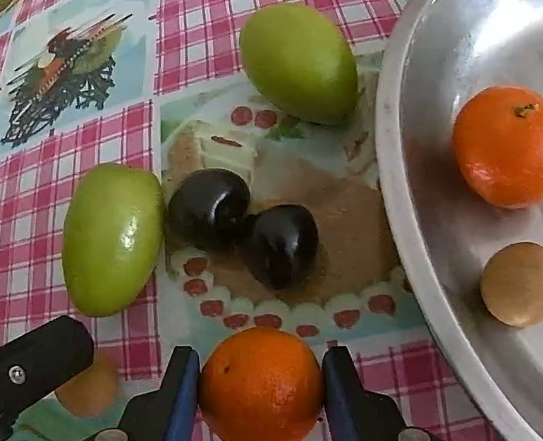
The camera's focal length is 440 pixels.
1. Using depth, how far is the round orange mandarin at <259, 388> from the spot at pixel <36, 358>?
Looks like 6 centimetres.
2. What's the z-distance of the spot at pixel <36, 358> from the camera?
Approximately 10 centimetres.
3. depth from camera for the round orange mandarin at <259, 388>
Looks like 11 centimetres.
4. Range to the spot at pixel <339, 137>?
Depth: 16 centimetres.
